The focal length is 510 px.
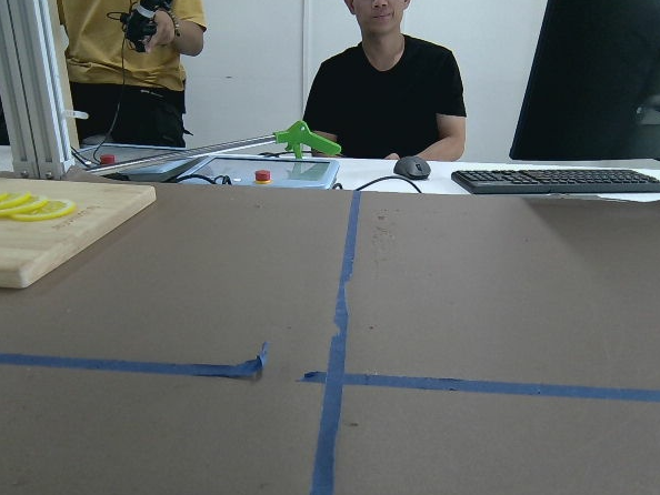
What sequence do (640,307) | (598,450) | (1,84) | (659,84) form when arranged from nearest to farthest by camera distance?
(598,450), (640,307), (1,84), (659,84)

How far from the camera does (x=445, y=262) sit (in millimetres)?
455

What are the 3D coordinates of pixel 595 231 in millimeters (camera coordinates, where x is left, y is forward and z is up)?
(-281, 541, 17)

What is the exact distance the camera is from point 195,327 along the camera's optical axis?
34.0 centimetres

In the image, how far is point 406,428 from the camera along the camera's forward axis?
0.838 feet

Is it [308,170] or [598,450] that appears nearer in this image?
[598,450]

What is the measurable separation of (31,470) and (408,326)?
226 mm

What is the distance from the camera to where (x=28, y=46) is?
0.597 metres

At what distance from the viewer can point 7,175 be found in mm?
665

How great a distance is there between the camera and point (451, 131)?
153.7cm

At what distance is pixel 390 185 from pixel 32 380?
89.2cm

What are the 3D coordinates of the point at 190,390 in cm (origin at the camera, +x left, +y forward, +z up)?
(7.6, 28.1, -7.8)

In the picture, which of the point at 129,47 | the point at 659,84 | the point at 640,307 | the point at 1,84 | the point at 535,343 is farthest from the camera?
the point at 129,47

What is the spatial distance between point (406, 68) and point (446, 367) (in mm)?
1371

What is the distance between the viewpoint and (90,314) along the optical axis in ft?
1.163

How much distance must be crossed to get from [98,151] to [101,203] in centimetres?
76.0

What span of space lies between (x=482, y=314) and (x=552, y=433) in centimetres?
12.1

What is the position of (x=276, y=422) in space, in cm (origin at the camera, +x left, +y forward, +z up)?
(2.7, 25.8, -8.8)

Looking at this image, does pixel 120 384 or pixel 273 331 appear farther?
pixel 273 331

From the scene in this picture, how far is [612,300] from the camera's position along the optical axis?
0.393 metres

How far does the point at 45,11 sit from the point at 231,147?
19.60 inches

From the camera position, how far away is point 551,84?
658 mm

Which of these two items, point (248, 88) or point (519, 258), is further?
point (248, 88)
